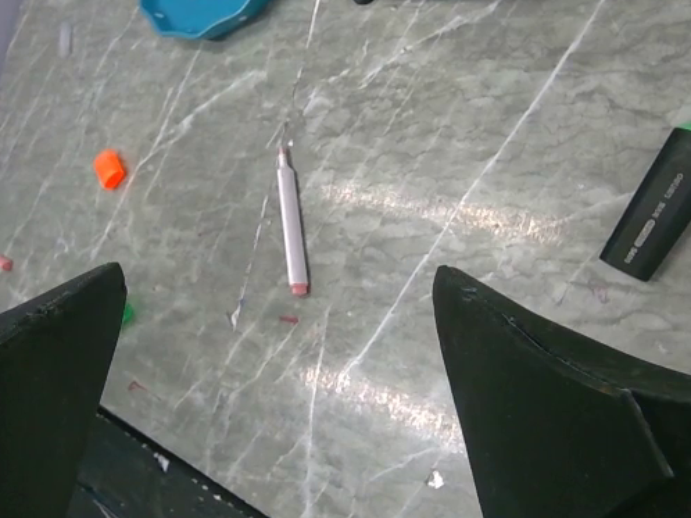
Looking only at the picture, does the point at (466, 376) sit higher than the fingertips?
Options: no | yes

no

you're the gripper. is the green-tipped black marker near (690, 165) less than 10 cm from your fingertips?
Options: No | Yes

No

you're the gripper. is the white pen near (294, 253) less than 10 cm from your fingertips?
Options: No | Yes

No

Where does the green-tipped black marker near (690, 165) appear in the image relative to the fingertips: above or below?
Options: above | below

above

